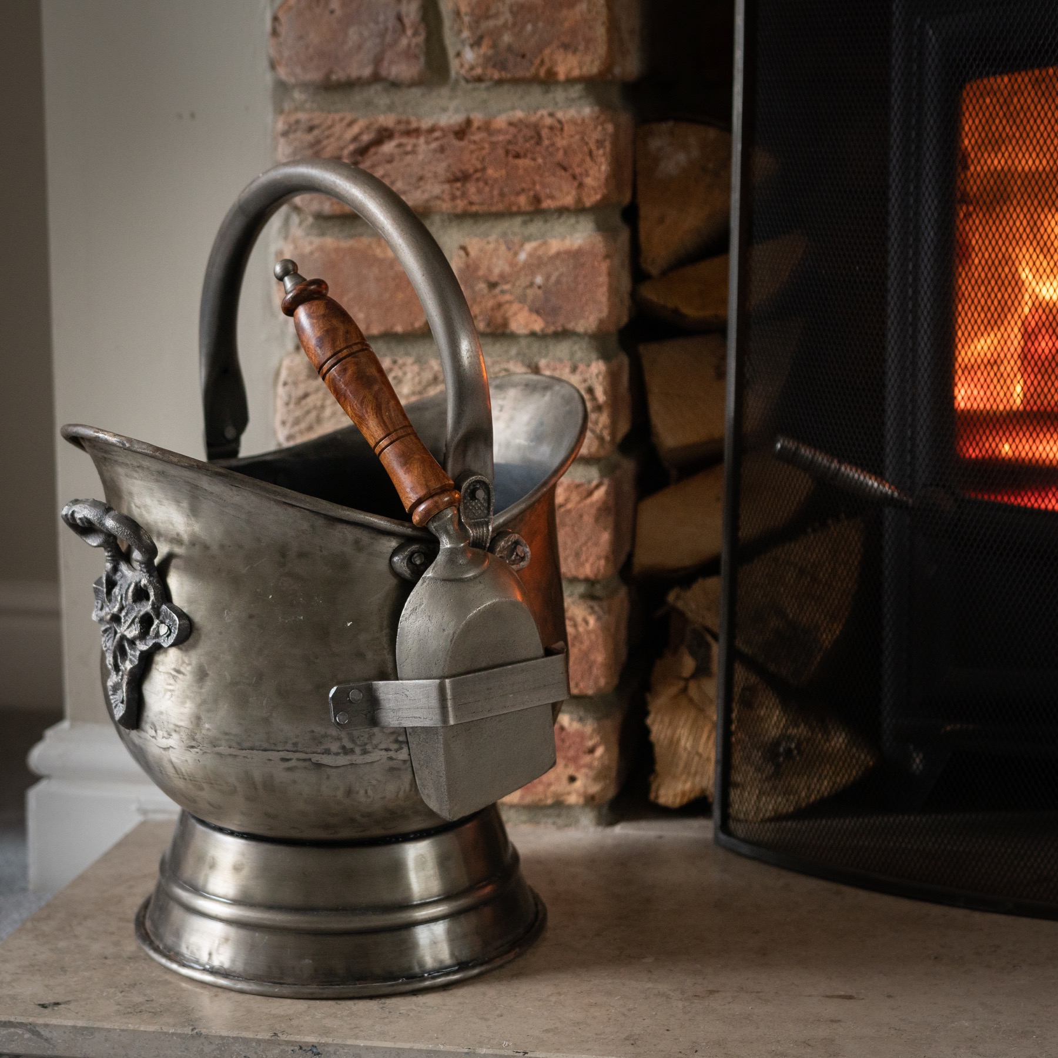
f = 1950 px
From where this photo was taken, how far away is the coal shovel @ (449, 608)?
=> ~94.1 centimeters
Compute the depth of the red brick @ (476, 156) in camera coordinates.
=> ~121.4 centimeters
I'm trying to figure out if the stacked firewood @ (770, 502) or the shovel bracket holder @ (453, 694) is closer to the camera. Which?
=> The shovel bracket holder
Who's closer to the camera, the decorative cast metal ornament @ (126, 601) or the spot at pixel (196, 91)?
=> The decorative cast metal ornament @ (126, 601)
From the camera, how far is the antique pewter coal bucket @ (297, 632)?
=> ~96.7 centimeters
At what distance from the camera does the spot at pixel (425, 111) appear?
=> ~122.2 centimeters
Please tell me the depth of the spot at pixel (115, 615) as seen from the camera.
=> ~100.1 centimeters
